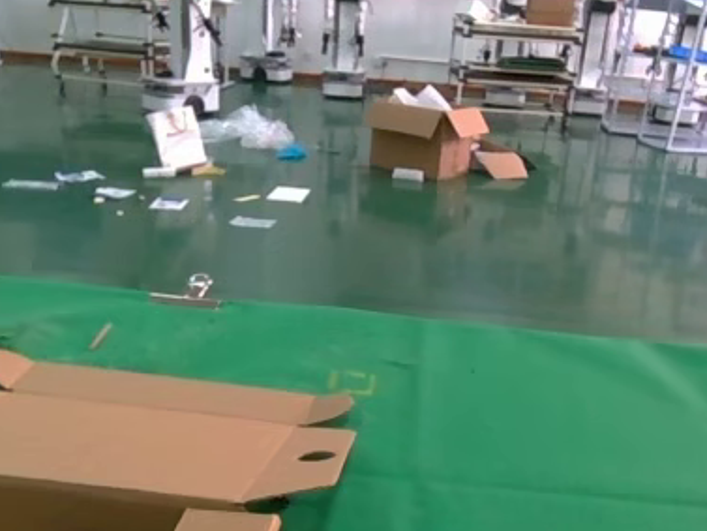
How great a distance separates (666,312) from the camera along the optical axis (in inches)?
105.74

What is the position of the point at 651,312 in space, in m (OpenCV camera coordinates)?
(1.108, 0.174, 2.678)

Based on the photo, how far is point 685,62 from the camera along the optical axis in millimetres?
5031

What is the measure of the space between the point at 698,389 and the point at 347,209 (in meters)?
2.99

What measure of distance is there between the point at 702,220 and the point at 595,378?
11.458 feet

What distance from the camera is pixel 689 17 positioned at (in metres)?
5.08

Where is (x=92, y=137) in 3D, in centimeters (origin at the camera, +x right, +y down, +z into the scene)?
(-157.2, -76.5, 456.3)

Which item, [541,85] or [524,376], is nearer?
[524,376]

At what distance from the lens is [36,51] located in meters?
6.19

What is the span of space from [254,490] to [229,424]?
13.9 cm

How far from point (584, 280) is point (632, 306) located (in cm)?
26.1

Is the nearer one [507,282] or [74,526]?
[74,526]

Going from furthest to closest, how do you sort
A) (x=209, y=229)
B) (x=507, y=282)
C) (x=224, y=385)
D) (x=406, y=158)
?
(x=406, y=158)
(x=209, y=229)
(x=507, y=282)
(x=224, y=385)

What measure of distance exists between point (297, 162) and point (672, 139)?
2628 millimetres

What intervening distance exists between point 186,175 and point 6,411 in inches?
140.79

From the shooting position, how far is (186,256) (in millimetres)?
2938

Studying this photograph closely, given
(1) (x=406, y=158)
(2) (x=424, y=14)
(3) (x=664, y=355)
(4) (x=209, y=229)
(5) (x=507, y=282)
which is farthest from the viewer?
(2) (x=424, y=14)

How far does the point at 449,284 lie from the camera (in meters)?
2.84

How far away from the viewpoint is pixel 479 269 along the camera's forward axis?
9.829 feet

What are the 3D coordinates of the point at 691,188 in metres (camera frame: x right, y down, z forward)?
(1.939, -0.440, 4.171)

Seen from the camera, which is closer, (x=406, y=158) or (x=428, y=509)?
(x=428, y=509)

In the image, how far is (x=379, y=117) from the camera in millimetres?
4127

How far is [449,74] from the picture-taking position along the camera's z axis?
19.585 feet
